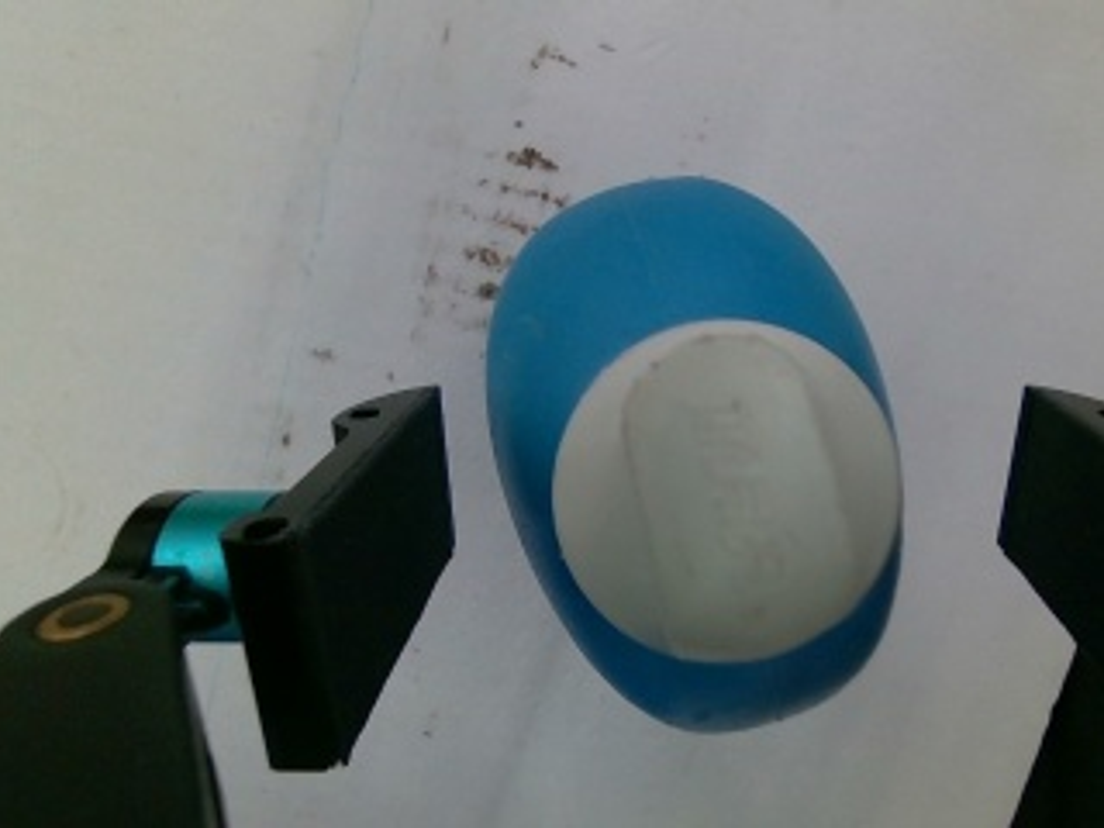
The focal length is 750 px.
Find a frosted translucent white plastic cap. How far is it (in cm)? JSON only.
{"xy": [726, 488], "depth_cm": 5.9}
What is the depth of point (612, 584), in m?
0.067
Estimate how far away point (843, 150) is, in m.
0.253
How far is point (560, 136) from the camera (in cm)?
24.7
